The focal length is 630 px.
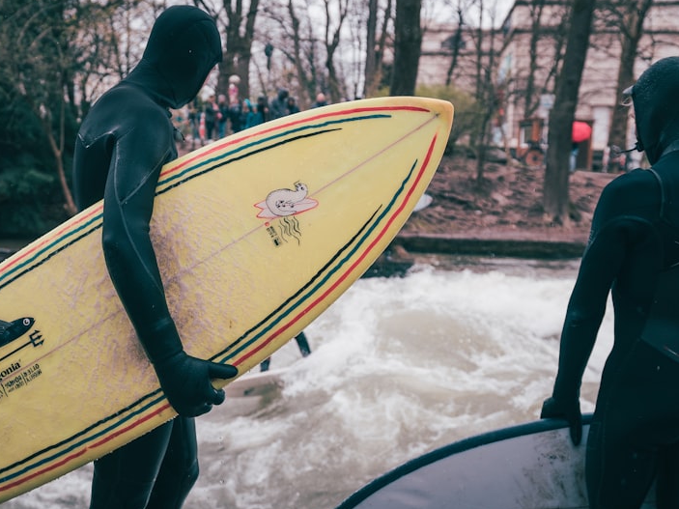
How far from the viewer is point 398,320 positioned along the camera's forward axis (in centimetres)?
801

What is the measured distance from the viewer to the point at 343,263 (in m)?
2.10

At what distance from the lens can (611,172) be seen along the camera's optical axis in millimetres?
24816

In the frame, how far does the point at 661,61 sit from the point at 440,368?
4.95m

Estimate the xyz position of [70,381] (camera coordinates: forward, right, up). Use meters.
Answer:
(1.95, -0.83, -0.39)

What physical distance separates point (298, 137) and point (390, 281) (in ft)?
28.2

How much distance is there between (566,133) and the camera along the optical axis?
1512 cm

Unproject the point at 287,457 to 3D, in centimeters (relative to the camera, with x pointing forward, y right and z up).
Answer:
(440, -36, -141)

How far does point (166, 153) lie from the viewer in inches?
69.0

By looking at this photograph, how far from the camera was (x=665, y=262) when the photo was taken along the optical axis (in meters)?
1.62

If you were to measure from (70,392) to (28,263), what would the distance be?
0.45 m

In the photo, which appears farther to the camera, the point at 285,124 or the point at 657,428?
the point at 285,124

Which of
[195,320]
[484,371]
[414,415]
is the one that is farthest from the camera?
[484,371]

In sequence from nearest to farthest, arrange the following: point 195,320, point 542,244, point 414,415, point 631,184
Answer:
point 631,184 < point 195,320 < point 414,415 < point 542,244

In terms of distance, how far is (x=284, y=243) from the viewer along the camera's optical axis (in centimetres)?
207

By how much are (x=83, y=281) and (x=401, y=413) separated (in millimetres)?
3737

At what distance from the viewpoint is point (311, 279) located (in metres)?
2.06

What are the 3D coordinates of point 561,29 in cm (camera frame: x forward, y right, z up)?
(2321, 814, 826)

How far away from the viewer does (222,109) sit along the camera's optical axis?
1629 centimetres

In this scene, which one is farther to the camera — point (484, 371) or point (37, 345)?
point (484, 371)

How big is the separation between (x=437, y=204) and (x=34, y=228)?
1054 cm

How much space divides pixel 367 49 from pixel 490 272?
7.70 metres

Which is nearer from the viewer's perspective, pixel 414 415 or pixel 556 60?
pixel 414 415
